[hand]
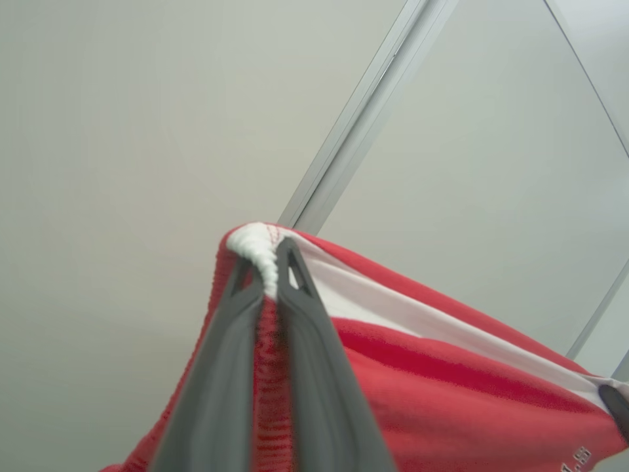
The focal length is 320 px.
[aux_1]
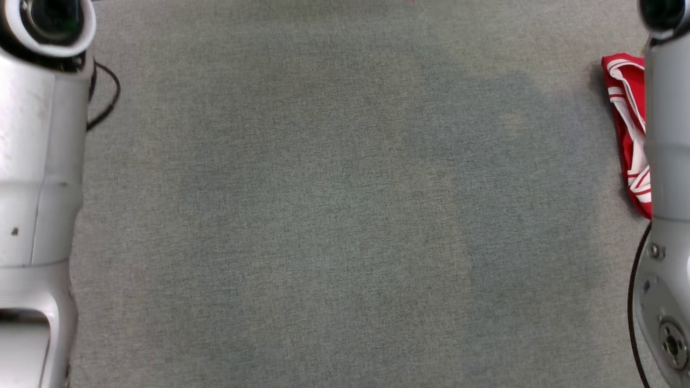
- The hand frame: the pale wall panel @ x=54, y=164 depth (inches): 12.1
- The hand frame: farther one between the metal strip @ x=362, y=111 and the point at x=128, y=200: metal strip @ x=362, y=111
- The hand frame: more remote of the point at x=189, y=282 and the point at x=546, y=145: point at x=546, y=145
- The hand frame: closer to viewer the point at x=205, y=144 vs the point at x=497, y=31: point at x=205, y=144
